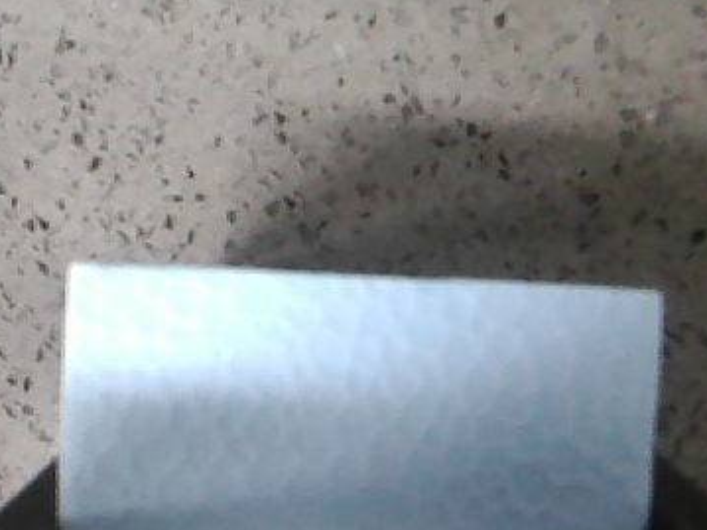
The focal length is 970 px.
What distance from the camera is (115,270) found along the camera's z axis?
0.305 feet

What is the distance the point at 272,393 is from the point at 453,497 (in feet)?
0.065

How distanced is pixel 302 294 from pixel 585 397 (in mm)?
29

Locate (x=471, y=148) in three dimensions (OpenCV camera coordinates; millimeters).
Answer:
(19, -19, 157)

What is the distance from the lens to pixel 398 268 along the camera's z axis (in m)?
0.160

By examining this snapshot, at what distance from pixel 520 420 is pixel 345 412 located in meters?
0.017

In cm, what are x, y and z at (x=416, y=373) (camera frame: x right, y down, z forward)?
(0.6, 1.0, 9.3)

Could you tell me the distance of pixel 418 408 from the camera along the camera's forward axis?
0.093m

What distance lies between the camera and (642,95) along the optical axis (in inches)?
5.98

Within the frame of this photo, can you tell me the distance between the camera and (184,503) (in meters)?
0.092

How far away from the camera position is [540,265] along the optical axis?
156 millimetres

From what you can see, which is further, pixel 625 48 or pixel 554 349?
pixel 625 48

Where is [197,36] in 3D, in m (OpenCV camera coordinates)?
(-0.026, -0.039, 0.164)

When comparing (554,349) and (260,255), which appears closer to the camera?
(554,349)

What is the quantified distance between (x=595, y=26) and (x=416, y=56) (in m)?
0.029

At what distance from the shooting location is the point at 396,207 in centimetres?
15.9

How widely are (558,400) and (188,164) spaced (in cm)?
9.2

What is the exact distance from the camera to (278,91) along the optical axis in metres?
0.162

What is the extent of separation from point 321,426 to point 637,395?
3.0 centimetres

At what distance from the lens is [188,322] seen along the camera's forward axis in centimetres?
9.3
